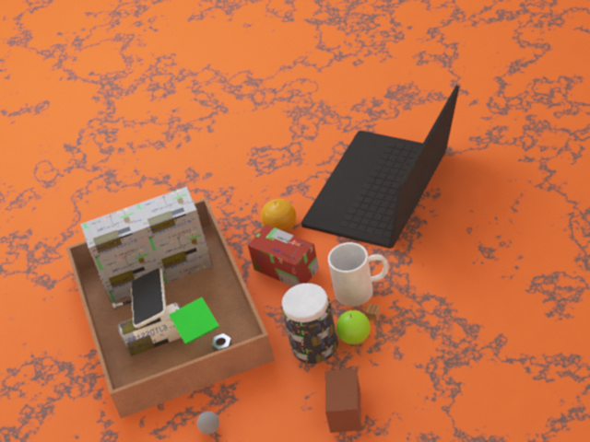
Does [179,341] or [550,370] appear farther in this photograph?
[179,341]

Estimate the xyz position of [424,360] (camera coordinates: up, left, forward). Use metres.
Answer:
(-0.252, -0.234, 2.148)

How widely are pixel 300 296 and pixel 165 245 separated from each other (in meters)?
0.328

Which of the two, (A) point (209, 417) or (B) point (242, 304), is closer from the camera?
(A) point (209, 417)

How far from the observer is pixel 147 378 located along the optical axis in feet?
6.959

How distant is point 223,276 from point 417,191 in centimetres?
42.1

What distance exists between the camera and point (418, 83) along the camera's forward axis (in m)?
2.694

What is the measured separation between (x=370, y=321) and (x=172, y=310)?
1.217 feet

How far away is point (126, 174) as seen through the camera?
2.628 metres

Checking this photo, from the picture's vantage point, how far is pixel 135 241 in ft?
7.428

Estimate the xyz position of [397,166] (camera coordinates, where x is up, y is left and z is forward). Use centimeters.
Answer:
(11.5, -21.6, 249.5)

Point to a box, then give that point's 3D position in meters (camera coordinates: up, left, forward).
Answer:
(283, 256), at (-0.068, 0.022, 2.280)

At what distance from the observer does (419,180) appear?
7.717 ft

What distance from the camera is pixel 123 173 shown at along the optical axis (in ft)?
8.633

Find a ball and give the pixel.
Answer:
[207,423]

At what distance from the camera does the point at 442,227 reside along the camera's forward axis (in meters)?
2.370

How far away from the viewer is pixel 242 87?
109.42 inches

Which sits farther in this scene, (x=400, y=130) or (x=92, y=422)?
(x=400, y=130)

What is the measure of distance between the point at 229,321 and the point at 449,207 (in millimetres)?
507
